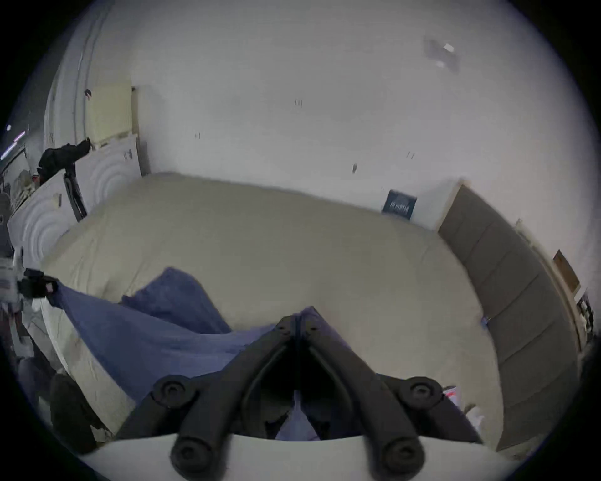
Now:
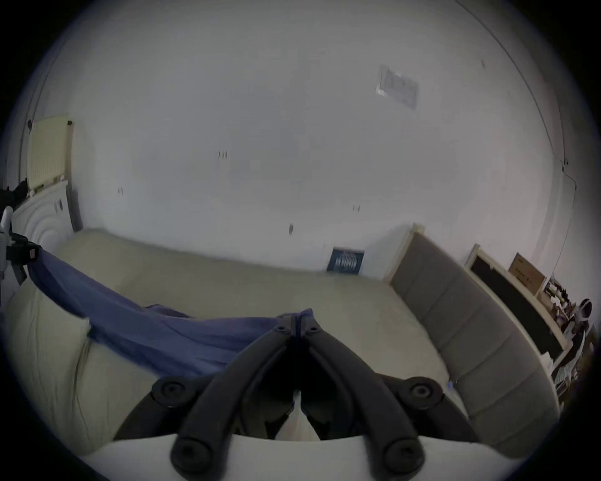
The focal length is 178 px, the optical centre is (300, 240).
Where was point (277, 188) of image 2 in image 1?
[344, 133]
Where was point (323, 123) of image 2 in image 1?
[380, 84]
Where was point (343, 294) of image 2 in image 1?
[396, 227]
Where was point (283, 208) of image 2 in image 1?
[348, 151]
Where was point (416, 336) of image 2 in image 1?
[456, 270]
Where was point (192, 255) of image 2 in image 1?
[267, 188]
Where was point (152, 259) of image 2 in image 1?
[231, 189]
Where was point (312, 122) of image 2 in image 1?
[371, 83]
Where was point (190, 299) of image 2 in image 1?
[268, 212]
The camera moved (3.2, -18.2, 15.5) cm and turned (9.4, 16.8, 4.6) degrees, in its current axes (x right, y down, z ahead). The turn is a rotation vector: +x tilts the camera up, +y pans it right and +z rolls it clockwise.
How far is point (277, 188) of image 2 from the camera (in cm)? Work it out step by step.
In image 1: (344, 133)
Lens distortion: too large to triangulate
Depth by eye ≈ 69.9 cm
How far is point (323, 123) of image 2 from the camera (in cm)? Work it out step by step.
In image 1: (380, 84)
Lens distortion: too large to triangulate
Depth by eye ≈ 59.4 cm
